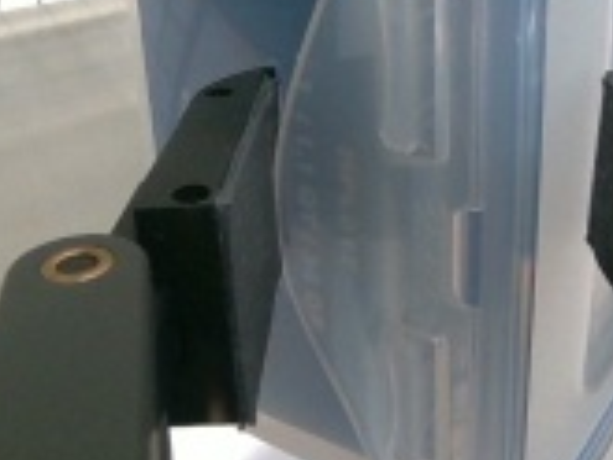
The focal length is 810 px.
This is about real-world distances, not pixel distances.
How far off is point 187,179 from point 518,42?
0.042 meters

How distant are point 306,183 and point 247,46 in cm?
2.6

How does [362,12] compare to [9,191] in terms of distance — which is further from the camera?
[9,191]

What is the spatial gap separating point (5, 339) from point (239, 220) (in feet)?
0.087

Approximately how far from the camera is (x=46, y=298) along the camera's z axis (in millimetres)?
73

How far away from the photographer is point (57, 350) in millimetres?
67

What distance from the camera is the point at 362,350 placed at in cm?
13.1

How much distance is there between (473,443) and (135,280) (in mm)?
69

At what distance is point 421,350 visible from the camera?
12.2 cm

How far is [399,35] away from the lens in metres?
0.101

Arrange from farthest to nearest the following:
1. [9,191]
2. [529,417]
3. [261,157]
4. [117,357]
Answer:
[9,191]
[529,417]
[261,157]
[117,357]

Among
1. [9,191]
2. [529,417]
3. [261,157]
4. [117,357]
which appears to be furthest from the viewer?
[9,191]

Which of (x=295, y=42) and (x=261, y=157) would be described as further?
(x=295, y=42)

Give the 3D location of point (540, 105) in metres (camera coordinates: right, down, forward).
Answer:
(0.030, -0.016, 0.099)

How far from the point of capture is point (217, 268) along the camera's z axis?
83 mm

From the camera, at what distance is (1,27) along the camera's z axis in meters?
0.417

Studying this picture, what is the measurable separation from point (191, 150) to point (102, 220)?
11.40 inches

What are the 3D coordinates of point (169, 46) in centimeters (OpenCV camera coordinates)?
(-2.5, -3.4, 14.8)

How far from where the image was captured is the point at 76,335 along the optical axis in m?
0.068

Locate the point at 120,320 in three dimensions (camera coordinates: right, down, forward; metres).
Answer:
(-0.015, 0.007, 0.070)

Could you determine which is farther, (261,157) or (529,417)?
(529,417)

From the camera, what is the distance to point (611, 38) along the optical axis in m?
0.143
